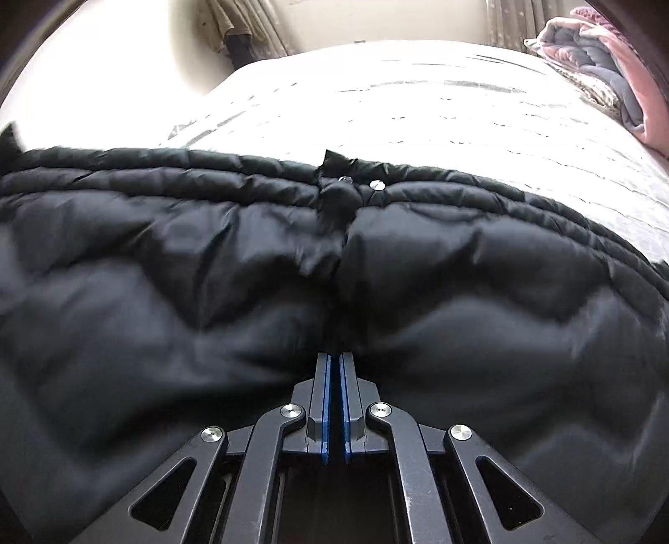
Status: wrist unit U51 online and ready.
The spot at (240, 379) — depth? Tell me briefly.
About 11.8cm from the camera.
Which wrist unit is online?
Unit U51
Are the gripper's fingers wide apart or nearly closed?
The gripper's fingers are nearly closed, with only a narrow gap between them.
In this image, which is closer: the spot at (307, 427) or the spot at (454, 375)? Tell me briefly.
The spot at (307, 427), it seems.
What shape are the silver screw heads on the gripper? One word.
Round
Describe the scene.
A gripper with dark fingers points at a black, padded, shiny item that looks like a puffer jacket, lying on a bed with a white quilted cover. Folded pink and grey bedding sits at the upper right, and curtains hang in the background.
